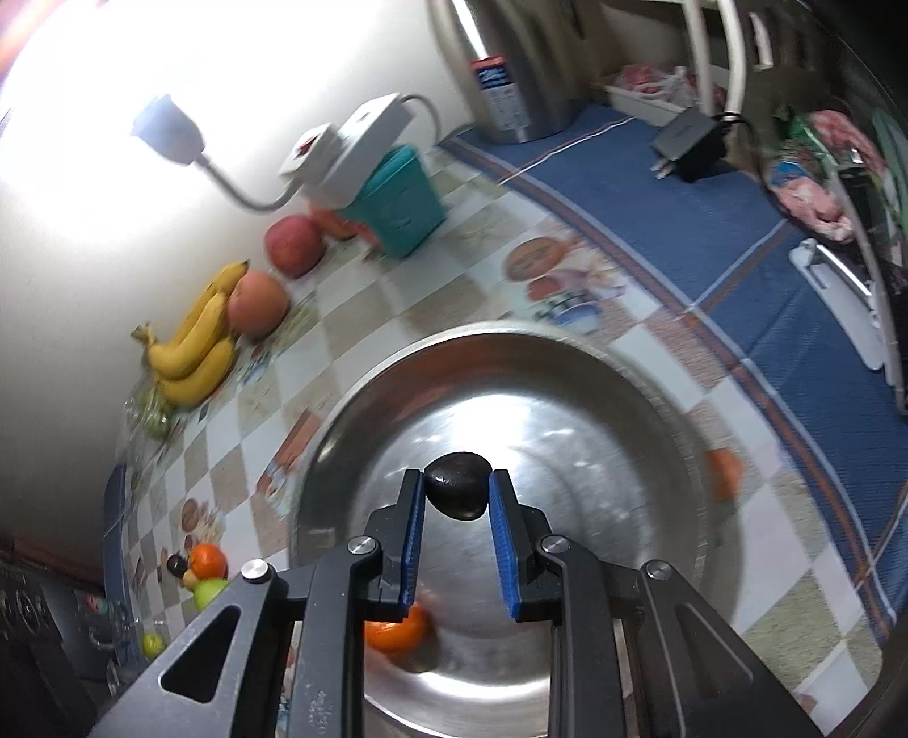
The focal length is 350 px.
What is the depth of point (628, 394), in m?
0.154
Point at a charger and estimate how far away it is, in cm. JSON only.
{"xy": [690, 142], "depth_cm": 18.3}
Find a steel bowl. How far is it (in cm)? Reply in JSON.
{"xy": [653, 432], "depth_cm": 14.5}
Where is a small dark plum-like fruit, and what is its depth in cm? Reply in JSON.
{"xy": [458, 491], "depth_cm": 11.7}
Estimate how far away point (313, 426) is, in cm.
26.5
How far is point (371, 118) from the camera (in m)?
0.209
